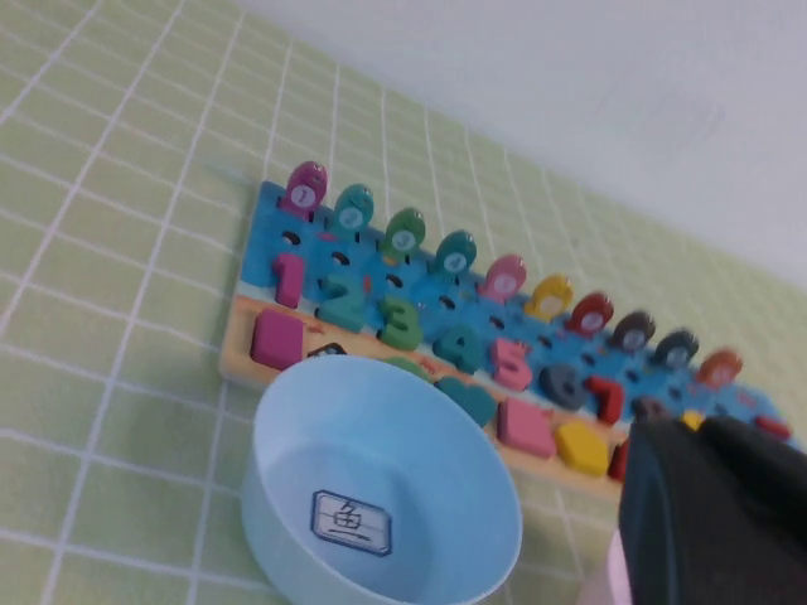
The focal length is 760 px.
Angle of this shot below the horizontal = 33 deg
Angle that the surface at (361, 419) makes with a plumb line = 14 deg
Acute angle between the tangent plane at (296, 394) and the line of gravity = 16 deg
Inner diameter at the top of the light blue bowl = 11.1 cm
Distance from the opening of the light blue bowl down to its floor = 4.4 cm
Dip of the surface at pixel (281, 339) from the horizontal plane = 1 deg
